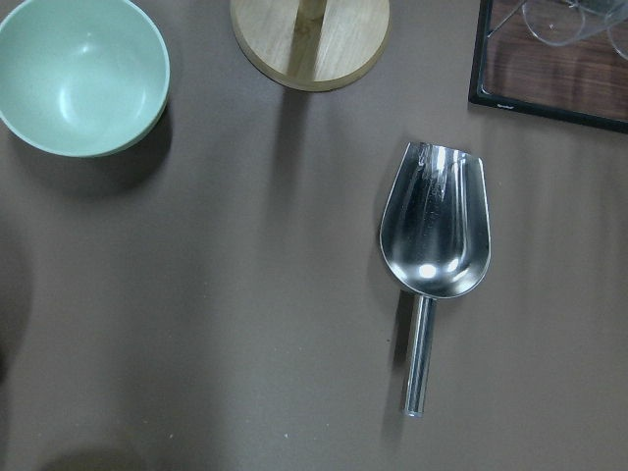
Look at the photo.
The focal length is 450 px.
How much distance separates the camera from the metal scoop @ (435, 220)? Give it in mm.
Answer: 400 mm
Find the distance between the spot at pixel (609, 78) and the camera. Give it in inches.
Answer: 17.7 in
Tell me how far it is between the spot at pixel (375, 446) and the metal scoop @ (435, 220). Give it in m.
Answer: 0.207 m
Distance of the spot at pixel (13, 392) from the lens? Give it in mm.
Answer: 371 mm
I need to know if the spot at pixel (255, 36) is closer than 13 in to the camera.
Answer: Nope
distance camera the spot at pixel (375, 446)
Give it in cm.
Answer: 40.0 cm
